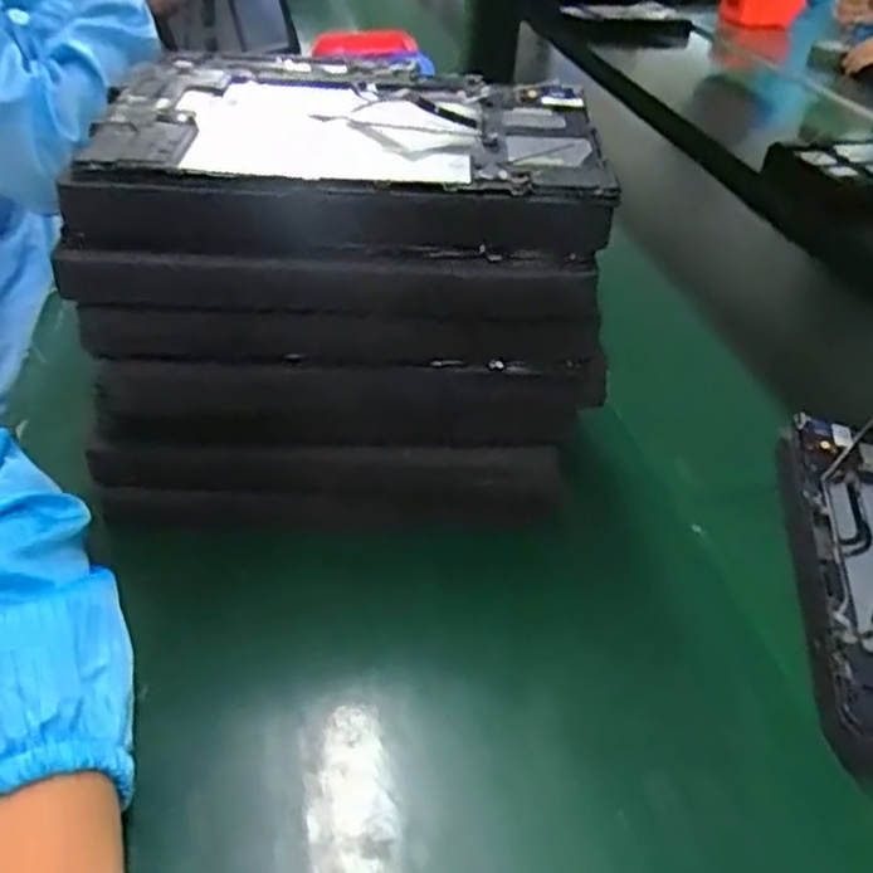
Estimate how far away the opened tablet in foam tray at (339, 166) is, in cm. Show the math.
Endpoints: (61, 184), (618, 184)
Physical size ≈ 29.0 cm
Size in pixels = 618 - 61 = 557 px
Focal length ≈ 860 px
Distance = focal length * physical size / size in pixels = 860 * 29.0 / 557 = 44.8 cm
